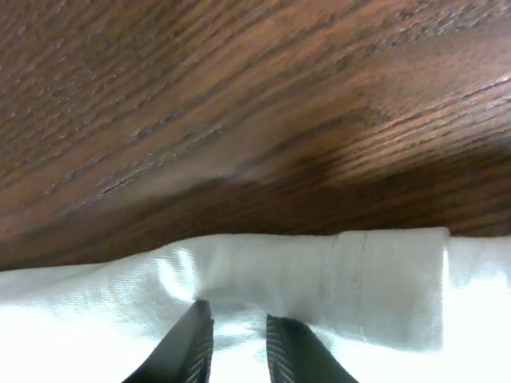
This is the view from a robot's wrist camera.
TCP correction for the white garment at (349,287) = right: 2.4 centimetres, up: 2.1 centimetres
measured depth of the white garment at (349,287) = 7.4 centimetres
